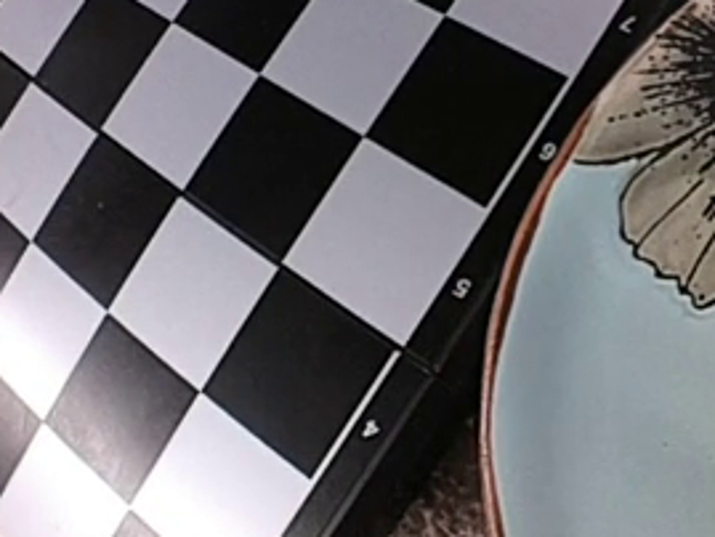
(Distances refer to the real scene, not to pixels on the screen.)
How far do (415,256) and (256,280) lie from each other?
0.036m

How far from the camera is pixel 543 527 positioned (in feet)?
0.522

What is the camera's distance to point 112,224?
0.210m

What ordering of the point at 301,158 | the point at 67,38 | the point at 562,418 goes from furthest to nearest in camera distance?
the point at 67,38 → the point at 301,158 → the point at 562,418

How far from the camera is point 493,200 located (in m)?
0.178

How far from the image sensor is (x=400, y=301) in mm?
181

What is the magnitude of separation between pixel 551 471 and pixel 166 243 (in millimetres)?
98

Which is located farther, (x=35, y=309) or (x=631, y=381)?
(x=35, y=309)

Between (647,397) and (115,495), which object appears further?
(115,495)

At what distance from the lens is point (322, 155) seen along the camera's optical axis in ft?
0.636

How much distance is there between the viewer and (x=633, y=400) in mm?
164

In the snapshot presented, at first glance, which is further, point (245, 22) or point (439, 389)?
point (245, 22)

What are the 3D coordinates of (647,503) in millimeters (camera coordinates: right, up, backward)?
(53, -45, -160)

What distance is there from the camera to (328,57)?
0.651ft

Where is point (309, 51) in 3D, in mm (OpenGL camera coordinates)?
(-11, 48, -201)

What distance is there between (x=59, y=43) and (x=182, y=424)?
0.352 ft

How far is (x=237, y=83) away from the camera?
206 millimetres

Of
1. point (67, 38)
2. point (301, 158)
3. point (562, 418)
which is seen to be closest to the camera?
point (562, 418)

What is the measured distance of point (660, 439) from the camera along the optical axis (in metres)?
0.162

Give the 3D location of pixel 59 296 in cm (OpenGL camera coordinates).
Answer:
(-7.2, -0.8, -21.2)

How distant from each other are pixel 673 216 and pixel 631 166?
13mm

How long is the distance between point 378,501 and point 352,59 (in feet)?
0.307
